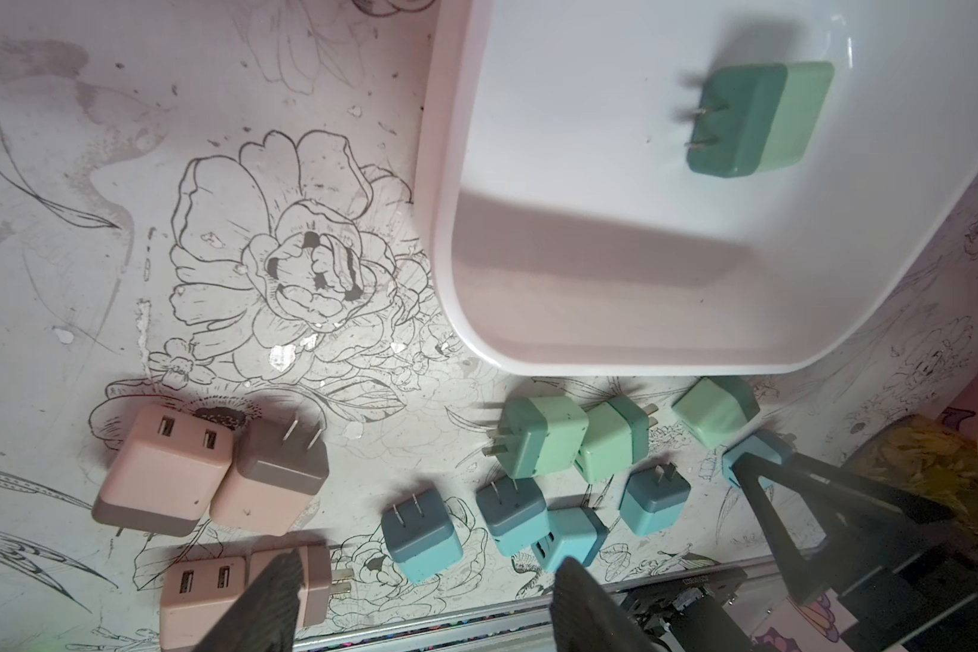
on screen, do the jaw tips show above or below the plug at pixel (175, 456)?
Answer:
below
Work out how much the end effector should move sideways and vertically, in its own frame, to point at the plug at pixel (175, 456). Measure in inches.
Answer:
left: 4.1 inches, then down: 0.9 inches
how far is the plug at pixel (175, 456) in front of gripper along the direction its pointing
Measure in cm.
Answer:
~6.7 centimetres
